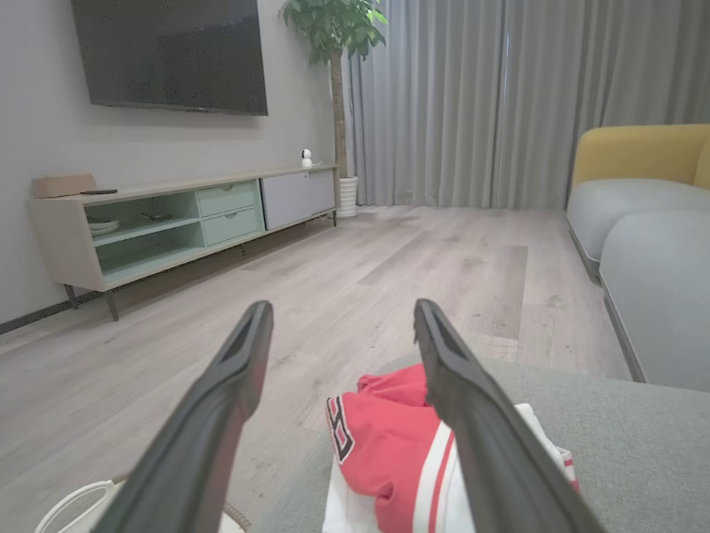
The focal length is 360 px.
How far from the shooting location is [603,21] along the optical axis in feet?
9.37

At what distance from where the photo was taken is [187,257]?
170.4 centimetres

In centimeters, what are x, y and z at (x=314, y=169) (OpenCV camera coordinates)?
(-29.1, -69.9, 265.4)

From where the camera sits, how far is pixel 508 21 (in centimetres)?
312.0

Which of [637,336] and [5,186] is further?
[5,186]

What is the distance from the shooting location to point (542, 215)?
310.2 centimetres

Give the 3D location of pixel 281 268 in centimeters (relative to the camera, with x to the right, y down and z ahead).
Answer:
(-41.2, 1.2, 203.0)

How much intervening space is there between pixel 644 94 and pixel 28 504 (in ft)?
13.43

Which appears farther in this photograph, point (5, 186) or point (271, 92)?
point (271, 92)

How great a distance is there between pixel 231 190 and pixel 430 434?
1912mm

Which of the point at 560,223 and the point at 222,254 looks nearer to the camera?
the point at 222,254

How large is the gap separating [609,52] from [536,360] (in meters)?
3.06

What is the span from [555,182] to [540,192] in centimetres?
14.2

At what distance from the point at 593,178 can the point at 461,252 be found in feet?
3.68

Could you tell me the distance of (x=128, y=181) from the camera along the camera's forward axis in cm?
179.5

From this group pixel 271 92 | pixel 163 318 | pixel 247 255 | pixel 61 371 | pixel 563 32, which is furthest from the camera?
pixel 563 32

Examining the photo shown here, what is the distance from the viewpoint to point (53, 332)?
1369 mm

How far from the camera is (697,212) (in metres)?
1.21

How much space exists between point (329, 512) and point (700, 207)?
1.66 metres

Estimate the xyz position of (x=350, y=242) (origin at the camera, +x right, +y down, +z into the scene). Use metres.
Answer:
(-0.032, -0.165, 2.525)

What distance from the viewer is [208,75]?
2062 mm

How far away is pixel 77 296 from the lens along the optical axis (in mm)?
1606

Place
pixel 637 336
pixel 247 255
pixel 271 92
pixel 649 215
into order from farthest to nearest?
pixel 271 92 > pixel 247 255 > pixel 649 215 > pixel 637 336
